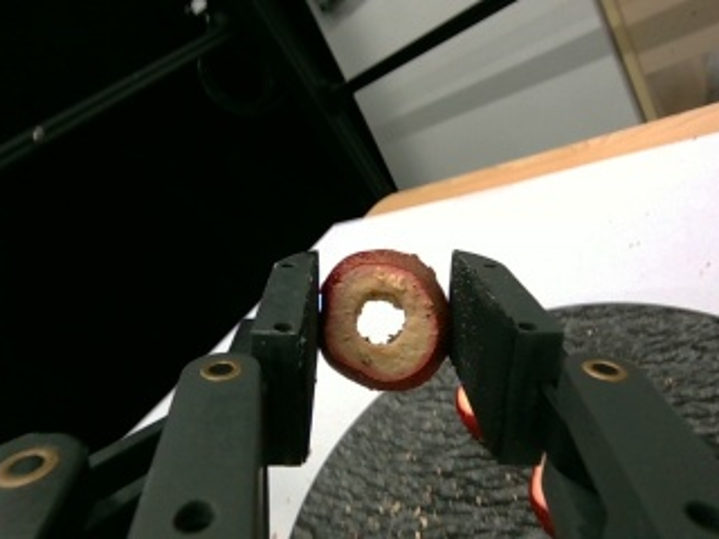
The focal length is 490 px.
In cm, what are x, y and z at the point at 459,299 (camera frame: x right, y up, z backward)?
(2.1, -0.6, -10.2)

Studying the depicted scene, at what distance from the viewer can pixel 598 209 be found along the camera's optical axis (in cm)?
33.4

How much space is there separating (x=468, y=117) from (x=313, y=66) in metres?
0.538

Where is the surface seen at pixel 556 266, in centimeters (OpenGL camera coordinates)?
(12.4, 0.2, -31.0)

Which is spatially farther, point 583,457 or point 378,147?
point 378,147

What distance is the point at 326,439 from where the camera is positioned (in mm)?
297

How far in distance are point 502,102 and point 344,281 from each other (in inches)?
62.78

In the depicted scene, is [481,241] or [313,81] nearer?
[481,241]

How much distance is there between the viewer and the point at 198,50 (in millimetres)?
1366

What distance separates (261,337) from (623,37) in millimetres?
1530

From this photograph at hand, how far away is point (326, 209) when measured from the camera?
166.9 centimetres

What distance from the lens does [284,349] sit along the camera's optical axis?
7.5cm

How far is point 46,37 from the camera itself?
1.129m

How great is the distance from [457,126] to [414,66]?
0.247m

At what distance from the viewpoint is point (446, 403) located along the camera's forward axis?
0.792 feet

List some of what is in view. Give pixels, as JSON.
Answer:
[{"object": "red fruit ring", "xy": [385, 320]}]

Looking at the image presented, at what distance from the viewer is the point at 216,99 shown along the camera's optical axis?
55.76 inches

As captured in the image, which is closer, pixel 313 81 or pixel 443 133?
pixel 313 81
